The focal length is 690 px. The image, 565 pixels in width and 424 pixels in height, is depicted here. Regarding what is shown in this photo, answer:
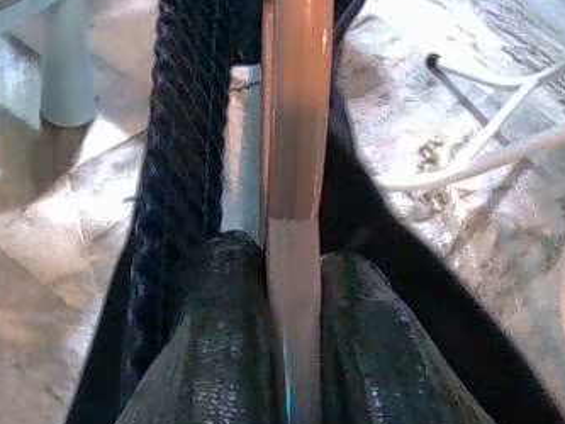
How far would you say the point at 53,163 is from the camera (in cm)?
102.9

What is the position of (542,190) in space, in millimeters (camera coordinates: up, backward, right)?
(36, -1305, 470)

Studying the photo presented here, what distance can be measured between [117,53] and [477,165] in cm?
63.4

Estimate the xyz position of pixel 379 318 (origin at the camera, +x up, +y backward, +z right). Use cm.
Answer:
(-1.1, -7.3, 1.0)

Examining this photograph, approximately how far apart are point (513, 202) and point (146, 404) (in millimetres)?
1271

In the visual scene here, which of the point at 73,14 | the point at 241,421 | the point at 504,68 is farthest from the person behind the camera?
the point at 504,68

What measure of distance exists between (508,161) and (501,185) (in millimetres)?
314

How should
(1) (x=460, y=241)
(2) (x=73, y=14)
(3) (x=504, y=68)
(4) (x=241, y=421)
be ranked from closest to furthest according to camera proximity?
(4) (x=241, y=421) < (2) (x=73, y=14) < (1) (x=460, y=241) < (3) (x=504, y=68)

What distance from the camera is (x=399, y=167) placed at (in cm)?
123.1

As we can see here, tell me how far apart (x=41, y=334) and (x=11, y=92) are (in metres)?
0.433

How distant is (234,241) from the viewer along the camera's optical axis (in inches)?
3.41

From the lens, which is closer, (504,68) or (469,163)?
(469,163)

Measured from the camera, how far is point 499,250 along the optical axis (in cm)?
117.8

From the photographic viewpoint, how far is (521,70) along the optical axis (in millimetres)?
1525

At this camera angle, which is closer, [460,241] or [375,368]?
[375,368]

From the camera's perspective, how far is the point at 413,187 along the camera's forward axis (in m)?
1.075

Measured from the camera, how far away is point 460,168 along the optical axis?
102.1 cm

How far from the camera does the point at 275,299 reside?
0.078 meters

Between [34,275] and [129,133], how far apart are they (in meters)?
0.303

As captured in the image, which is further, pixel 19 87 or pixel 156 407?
pixel 19 87

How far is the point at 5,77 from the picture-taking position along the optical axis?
1104 mm

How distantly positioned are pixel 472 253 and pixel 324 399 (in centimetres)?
112.9

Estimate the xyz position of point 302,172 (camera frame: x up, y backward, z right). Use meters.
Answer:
(0.004, -0.081, 0.002)
